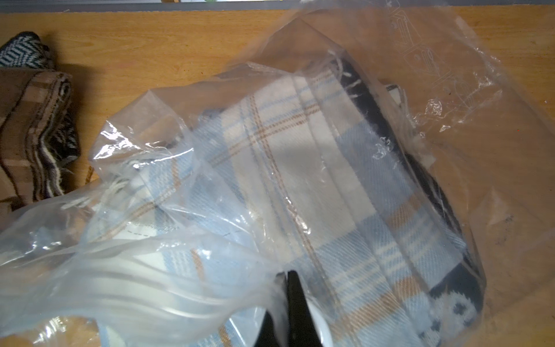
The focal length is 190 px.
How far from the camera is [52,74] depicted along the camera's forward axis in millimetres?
297

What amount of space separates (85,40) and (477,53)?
2.187ft

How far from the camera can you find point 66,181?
30.9cm

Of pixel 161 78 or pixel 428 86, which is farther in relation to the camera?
pixel 161 78

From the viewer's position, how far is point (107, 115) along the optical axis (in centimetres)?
33.0

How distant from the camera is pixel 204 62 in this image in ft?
1.089

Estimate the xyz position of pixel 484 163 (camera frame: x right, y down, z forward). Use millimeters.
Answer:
(270, -11, 254)

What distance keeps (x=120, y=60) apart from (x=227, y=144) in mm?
347

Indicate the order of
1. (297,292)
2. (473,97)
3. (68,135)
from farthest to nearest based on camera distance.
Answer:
(68,135) > (473,97) > (297,292)

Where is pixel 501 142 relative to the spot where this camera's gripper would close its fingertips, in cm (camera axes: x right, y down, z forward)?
(29.7, -8.7, 16.2)

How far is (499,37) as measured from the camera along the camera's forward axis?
0.287m

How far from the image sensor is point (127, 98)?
1.091 feet

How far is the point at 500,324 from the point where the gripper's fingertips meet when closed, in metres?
0.295

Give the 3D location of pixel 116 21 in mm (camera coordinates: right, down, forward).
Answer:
(-308, -268, 368)

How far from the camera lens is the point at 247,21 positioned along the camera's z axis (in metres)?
0.340

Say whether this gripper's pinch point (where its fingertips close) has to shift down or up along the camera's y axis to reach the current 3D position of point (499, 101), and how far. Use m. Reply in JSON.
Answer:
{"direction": "up", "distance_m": 0.141}

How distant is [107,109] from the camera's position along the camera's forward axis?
0.332 meters

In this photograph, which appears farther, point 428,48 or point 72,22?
point 72,22

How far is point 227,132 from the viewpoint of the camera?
165mm

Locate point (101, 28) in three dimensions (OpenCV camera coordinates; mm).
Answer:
(-337, -255, 369)

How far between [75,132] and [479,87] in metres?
0.634

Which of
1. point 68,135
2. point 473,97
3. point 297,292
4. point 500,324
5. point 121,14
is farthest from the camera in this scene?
point 121,14

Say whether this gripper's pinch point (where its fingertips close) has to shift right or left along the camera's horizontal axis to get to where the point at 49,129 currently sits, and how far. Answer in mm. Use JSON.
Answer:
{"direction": "left", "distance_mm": 335}

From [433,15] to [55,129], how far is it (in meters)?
0.606

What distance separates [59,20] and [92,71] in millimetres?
147

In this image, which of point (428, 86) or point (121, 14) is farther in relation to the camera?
point (121, 14)

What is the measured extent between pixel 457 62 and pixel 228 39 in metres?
0.359
